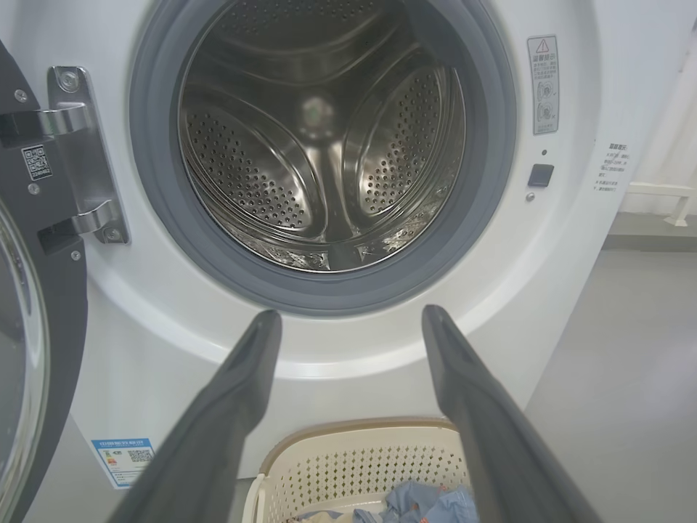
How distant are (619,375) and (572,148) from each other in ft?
2.26

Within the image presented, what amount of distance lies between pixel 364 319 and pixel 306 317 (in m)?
0.07

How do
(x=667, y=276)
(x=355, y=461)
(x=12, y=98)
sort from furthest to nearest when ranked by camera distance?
(x=667, y=276), (x=355, y=461), (x=12, y=98)

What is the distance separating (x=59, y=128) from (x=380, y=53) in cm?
48.7

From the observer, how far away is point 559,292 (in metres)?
0.40

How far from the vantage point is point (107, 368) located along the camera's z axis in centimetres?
36.7

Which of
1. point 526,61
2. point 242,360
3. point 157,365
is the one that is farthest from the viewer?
point 157,365

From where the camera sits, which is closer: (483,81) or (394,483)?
(483,81)

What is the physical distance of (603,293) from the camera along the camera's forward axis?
1091 millimetres

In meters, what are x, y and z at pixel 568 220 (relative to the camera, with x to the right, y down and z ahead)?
(0.226, -0.042, 0.359)

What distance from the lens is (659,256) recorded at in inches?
53.44

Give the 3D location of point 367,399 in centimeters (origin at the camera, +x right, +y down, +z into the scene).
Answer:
(2.3, 17.5, 44.2)

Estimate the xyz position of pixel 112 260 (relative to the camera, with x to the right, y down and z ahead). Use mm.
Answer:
(-217, 0, 333)

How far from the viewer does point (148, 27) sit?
25.9cm

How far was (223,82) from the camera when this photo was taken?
1.929ft

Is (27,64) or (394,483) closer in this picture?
(27,64)

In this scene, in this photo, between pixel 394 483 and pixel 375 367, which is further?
pixel 394 483

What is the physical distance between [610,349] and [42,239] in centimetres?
107.2

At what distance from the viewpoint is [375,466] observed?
48.5 centimetres

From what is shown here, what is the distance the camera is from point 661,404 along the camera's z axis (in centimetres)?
68.5

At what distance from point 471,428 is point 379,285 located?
0.32 meters

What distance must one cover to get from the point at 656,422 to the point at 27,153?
991 mm

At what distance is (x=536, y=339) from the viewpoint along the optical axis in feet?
1.42
